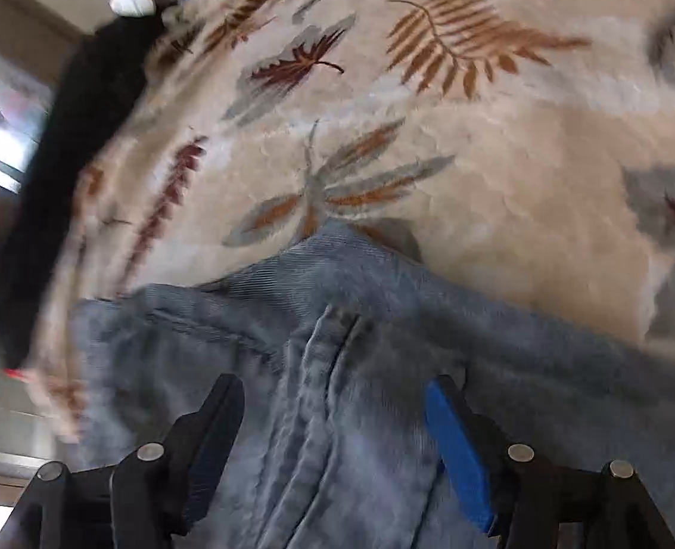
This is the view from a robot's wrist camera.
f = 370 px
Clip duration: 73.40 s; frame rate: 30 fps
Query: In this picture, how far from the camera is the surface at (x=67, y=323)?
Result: About 14.2 inches
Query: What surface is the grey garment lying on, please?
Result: A cream blanket with a leaf print
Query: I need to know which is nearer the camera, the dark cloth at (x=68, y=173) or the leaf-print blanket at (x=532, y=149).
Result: The leaf-print blanket
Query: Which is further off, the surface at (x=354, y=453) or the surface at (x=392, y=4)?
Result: The surface at (x=392, y=4)
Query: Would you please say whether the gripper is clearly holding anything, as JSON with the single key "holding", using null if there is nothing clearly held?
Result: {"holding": null}
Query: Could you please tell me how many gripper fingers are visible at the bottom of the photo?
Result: There are two gripper fingers visible.
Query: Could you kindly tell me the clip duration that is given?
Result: 73.40 s
